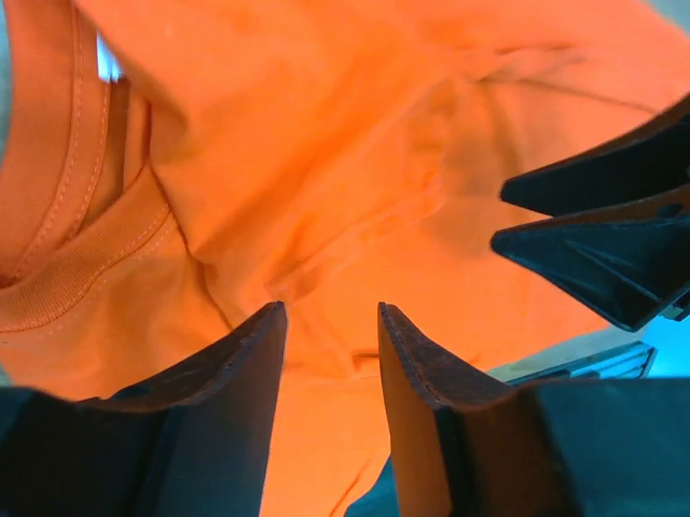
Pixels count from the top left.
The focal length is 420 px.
[INFO] TCP to the ribbed collar @ <65, 292> along tool axis: 0.9 cm
[INFO] the ribbed collar @ <65, 292> left/right of gripper: Left
